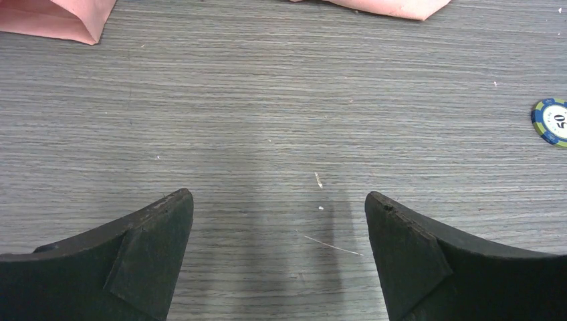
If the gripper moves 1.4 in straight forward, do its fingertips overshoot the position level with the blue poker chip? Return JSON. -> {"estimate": false}
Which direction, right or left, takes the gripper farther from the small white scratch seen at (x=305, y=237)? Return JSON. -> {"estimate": "left"}
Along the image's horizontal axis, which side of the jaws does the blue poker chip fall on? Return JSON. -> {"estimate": "right"}
